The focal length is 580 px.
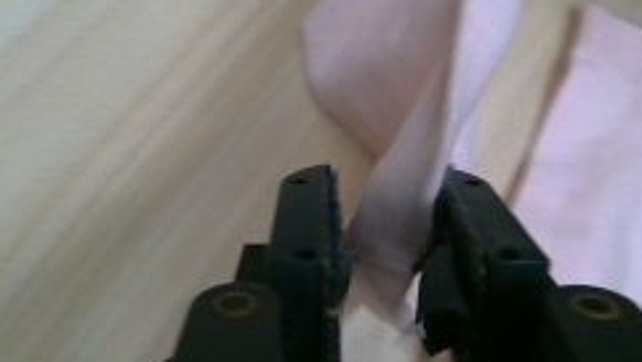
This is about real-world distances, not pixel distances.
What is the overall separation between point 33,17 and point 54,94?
1.8 cm

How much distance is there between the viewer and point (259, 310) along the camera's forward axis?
2.69 inches

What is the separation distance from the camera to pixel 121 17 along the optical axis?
0.448 feet

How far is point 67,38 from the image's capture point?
0.131m

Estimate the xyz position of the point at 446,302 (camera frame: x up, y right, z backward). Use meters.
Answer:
(-0.017, 0.017, -0.080)

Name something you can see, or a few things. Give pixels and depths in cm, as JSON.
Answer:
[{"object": "pink fabric", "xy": [432, 54], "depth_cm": 11.3}]

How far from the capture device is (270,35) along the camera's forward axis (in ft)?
0.491

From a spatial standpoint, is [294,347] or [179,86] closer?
[294,347]

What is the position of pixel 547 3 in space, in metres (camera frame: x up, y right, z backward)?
(0.059, 0.075, -0.190)

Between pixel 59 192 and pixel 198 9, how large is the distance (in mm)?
55

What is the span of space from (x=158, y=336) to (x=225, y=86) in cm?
6.1

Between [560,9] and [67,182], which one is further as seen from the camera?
[560,9]

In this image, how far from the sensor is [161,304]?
13.2cm

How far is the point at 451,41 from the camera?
10.6cm

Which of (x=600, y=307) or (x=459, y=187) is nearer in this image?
(x=600, y=307)

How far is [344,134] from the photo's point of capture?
155mm

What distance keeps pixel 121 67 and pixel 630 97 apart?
0.162 meters

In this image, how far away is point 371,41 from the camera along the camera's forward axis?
0.134m
